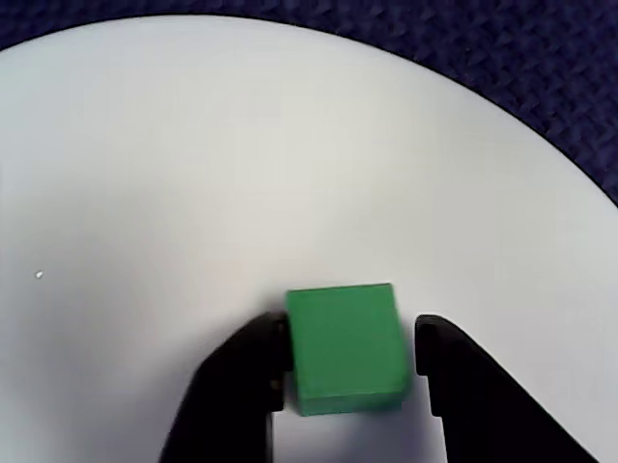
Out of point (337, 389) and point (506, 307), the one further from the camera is point (506, 307).
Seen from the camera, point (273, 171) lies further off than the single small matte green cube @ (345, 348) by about 0.9 in.
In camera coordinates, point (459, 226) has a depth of 4.8 in.
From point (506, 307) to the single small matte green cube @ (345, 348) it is 1.6 in.
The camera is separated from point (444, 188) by 4.9 in.
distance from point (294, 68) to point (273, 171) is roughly 1.1 in
